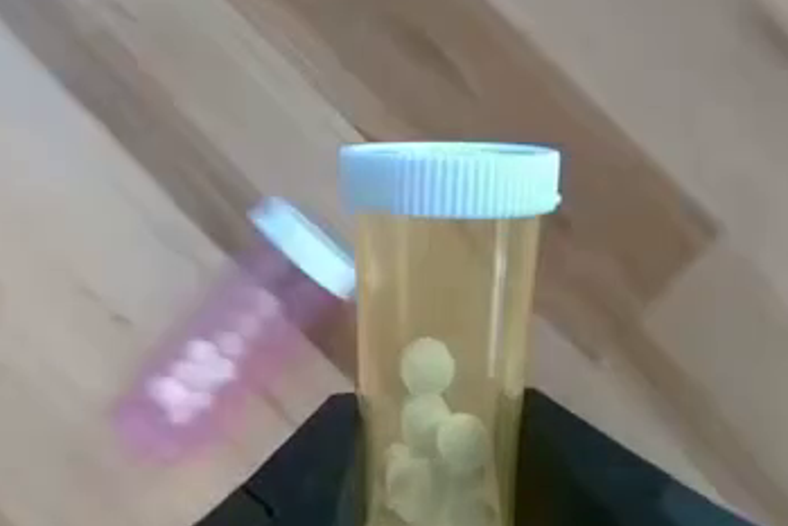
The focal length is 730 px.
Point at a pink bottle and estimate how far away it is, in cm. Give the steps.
Position in the image: (267, 314)
Edge pixels: (194, 311), (272, 376)
Apparent size = √((272 − 194)² + (376 − 311)²) = 102 px
Actual size ≈ 2.5 cm
Depth = focal length × actual size ÷ apparent size = 730 × 2.5 ÷ 102 = 17.9 cm
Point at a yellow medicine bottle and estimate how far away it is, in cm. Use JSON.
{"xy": [448, 202], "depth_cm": 8.2}
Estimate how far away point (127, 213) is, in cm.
18.2
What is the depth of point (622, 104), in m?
0.172
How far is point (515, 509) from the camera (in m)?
0.094
